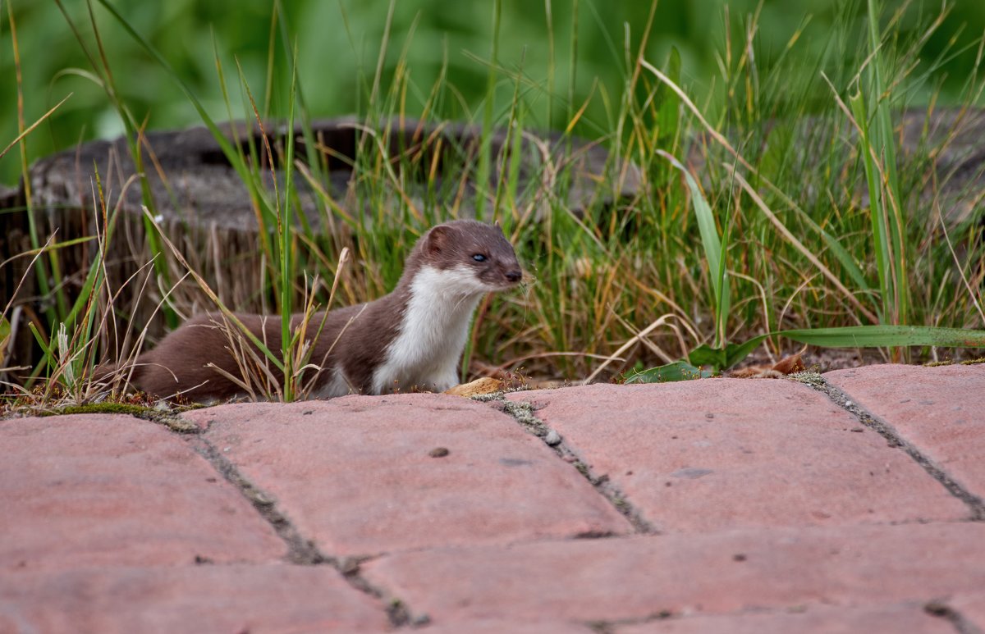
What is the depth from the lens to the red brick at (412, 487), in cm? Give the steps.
Edges: (192, 413), (629, 531)
Real size parallel to the image plane ≈ 15.4 cm
Apparent size = √((629 − 192)² + (531 − 413)²) = 453 px
Focal length ≈ 13470 px
Depth = focal length × real size ÷ apparent size = 13470 × 15.4 ÷ 453 = 457.9 cm
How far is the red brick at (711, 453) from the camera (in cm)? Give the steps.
Edges: (508, 396), (967, 516)
Real size parallel to the image plane ≈ 16.2 cm
Apparent size = √((967 − 508)² + (516 − 396)²) = 474 px
Depth = focal length × real size ÷ apparent size = 13470 × 16.2 ÷ 474 = 460.4 cm
